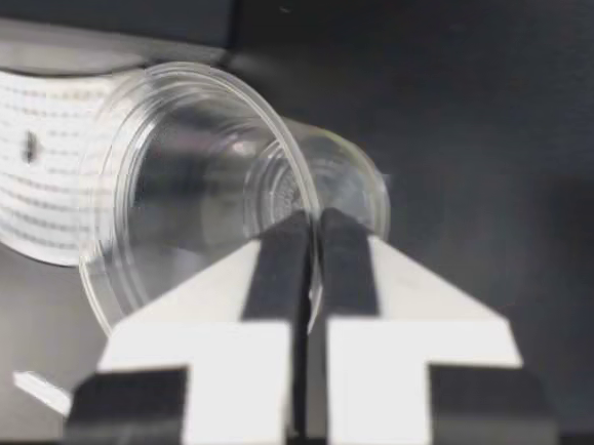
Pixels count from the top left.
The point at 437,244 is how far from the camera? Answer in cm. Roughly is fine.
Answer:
22
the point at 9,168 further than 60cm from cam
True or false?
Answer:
False
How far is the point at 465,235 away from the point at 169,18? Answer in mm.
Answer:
136
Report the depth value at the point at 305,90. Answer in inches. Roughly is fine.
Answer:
10
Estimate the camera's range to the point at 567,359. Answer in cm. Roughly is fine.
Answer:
20
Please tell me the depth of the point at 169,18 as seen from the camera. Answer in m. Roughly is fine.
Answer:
0.25
